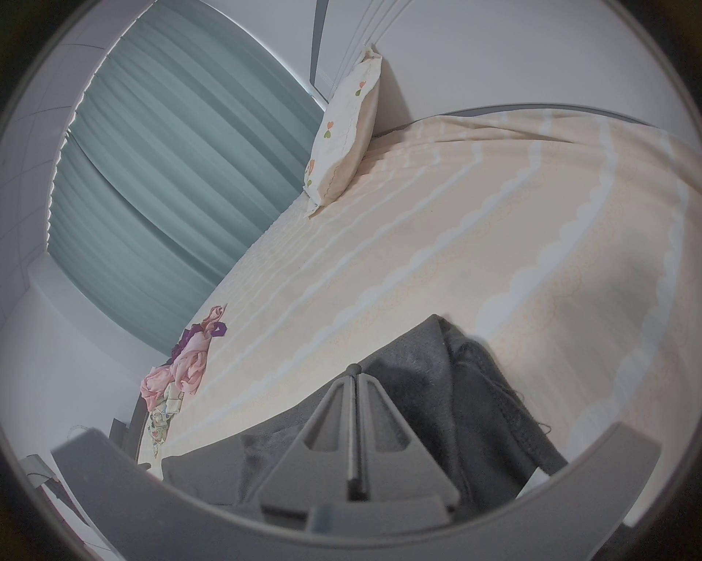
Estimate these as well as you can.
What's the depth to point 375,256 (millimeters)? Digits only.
196
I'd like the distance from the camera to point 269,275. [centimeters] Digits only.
39.9
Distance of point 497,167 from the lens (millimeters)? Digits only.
158
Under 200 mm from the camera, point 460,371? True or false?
true
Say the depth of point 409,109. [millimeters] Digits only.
362
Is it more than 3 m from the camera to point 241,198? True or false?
false
